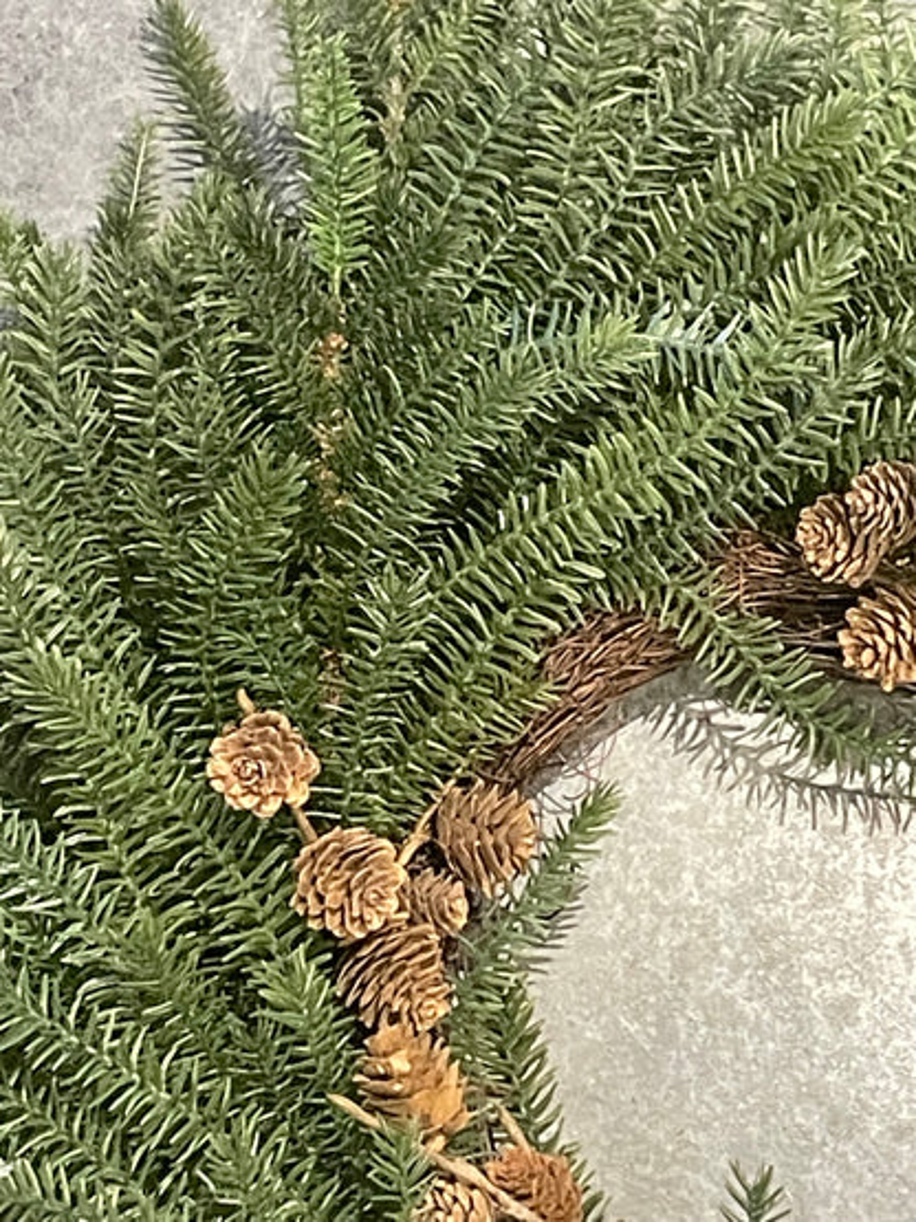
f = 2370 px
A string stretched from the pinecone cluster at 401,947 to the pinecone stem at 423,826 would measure 3 cm.
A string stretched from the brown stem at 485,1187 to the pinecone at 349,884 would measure 8 cm.
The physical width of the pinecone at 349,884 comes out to 3 cm.
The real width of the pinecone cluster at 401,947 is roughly 6 cm.
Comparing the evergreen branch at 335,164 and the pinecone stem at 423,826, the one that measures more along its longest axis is the evergreen branch.
